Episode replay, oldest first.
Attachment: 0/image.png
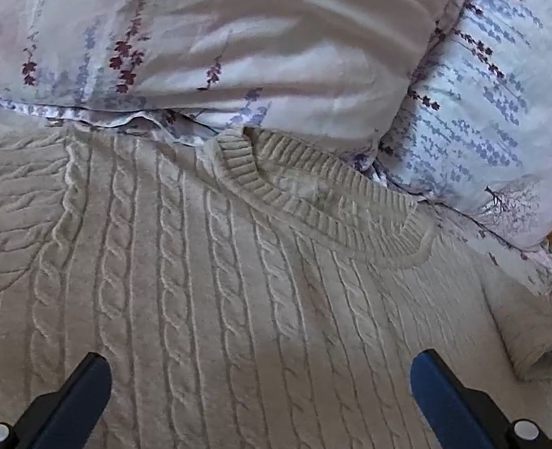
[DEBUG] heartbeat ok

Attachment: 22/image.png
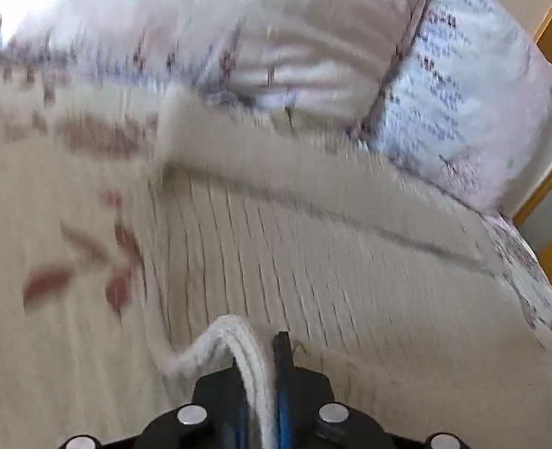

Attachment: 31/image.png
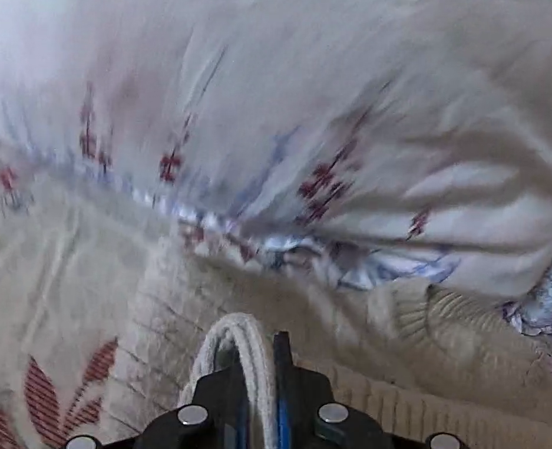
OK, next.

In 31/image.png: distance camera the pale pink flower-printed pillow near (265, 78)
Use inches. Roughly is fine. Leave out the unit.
5

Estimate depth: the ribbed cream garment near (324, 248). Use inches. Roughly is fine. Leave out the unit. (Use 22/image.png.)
12

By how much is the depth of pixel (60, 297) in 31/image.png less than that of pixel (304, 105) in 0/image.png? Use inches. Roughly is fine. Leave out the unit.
5

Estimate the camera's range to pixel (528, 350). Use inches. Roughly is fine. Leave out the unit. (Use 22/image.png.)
14

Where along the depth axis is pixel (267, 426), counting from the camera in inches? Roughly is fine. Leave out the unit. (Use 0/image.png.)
5

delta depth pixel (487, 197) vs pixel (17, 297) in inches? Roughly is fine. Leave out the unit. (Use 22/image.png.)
20

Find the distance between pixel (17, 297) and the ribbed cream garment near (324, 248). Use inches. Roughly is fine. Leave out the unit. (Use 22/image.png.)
9

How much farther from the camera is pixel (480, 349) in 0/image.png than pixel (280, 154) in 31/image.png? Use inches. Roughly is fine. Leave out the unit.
4

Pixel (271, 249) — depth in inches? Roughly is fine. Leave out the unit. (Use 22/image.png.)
10

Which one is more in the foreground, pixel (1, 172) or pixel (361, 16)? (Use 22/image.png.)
pixel (1, 172)

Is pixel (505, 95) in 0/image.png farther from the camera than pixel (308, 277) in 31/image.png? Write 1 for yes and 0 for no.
1

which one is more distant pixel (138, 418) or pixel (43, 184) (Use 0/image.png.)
pixel (43, 184)

